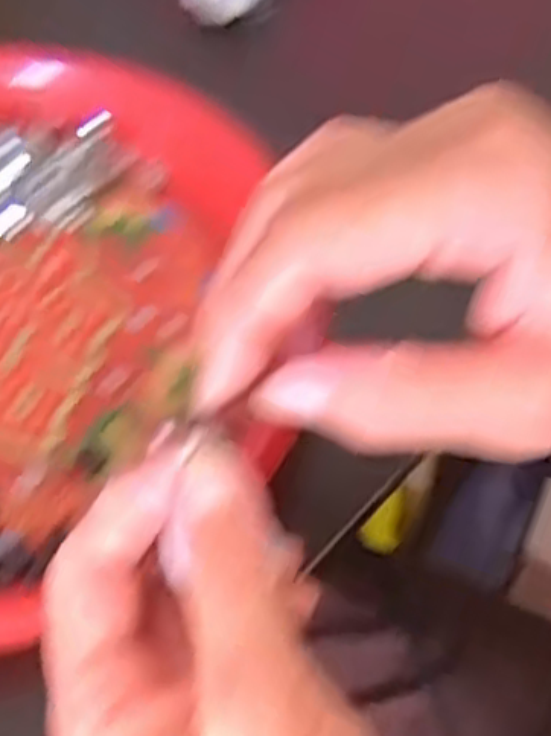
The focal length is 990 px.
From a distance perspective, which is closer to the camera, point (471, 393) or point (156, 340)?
point (471, 393)

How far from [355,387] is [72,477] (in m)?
0.140

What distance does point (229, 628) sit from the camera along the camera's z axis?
0.656 feet

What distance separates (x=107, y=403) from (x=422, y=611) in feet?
0.636

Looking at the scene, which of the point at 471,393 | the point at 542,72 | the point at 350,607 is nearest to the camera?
the point at 471,393

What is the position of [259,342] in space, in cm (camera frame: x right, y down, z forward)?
(-0.4, -0.5, 21.4)

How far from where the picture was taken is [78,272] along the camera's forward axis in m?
0.373

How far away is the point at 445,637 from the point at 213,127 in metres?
0.243

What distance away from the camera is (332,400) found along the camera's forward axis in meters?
0.219

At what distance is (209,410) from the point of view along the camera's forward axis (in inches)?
8.69

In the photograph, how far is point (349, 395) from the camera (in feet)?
0.717

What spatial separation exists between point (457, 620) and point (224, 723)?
28.0 cm

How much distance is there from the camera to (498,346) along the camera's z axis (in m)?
0.217

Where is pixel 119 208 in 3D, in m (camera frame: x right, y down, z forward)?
(-0.062, -0.061, 0.393)

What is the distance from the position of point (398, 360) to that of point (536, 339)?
29 millimetres

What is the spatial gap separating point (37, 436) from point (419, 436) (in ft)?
0.535

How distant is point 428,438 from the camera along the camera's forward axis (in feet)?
0.712

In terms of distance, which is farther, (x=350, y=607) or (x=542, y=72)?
(x=542, y=72)

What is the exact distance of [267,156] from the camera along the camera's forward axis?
38.0 centimetres

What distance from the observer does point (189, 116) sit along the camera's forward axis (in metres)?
0.390

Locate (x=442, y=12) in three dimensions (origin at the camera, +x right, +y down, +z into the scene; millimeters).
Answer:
(91, -194, 580)

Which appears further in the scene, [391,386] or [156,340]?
[156,340]

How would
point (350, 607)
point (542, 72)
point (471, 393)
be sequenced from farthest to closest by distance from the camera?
1. point (542, 72)
2. point (350, 607)
3. point (471, 393)
